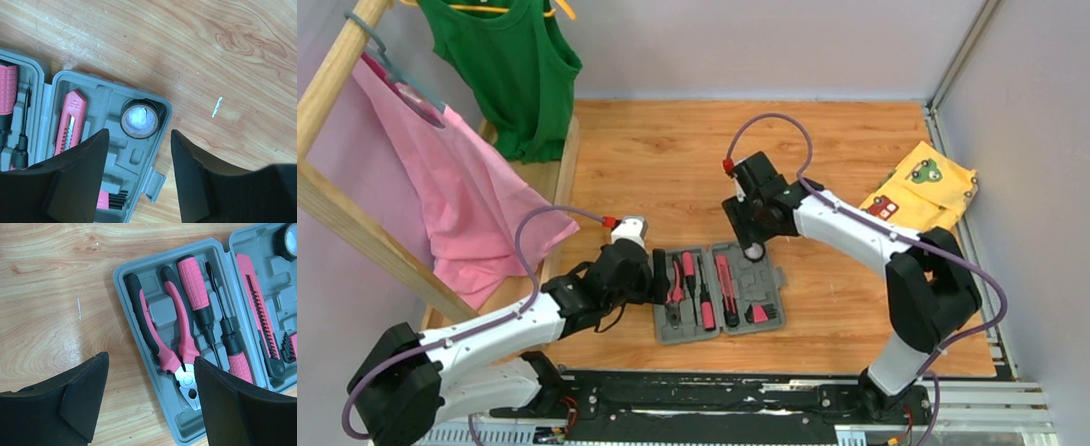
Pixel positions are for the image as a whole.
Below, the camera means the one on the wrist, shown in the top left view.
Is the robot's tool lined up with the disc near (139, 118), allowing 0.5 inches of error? No.
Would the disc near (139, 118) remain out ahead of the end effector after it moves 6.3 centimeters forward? No.
